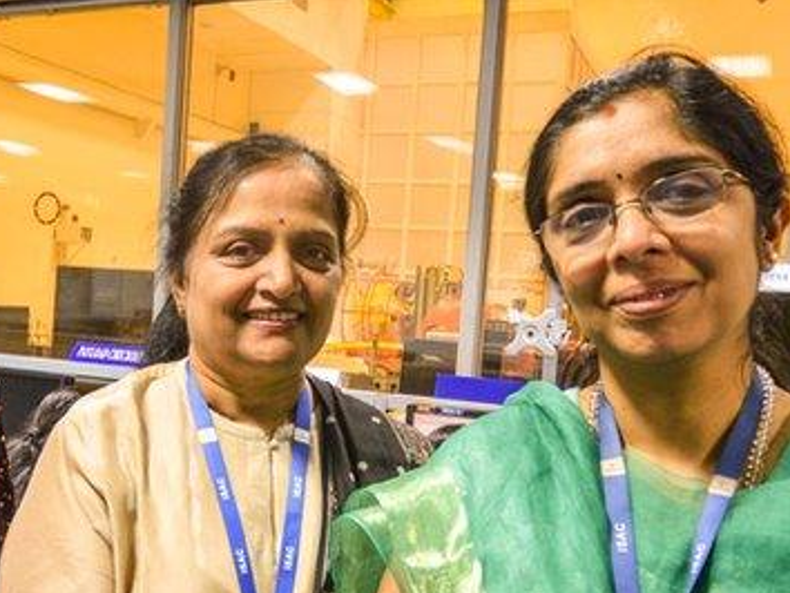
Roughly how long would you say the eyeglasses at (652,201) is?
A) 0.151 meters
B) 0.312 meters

A

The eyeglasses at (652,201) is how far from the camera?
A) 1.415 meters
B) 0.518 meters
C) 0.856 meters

C

